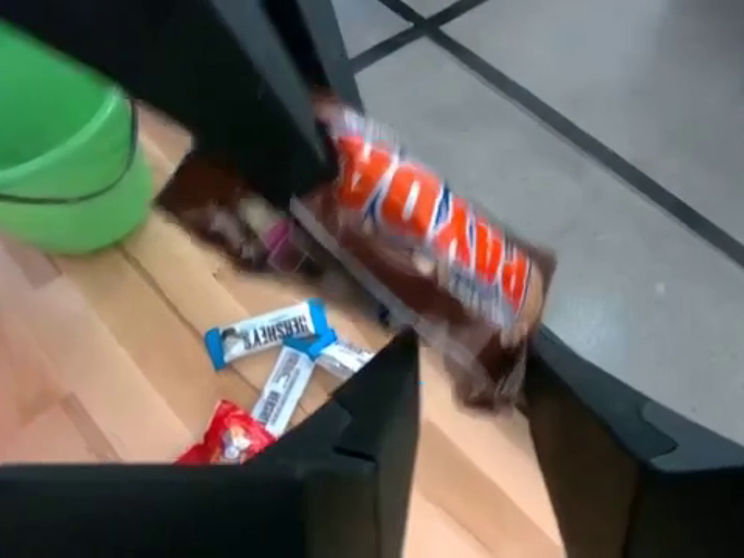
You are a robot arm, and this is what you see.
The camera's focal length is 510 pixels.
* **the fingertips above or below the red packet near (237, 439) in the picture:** above
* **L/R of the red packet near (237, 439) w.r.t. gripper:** left
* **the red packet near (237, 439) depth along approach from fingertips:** 7.7 in
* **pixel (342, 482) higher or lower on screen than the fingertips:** lower
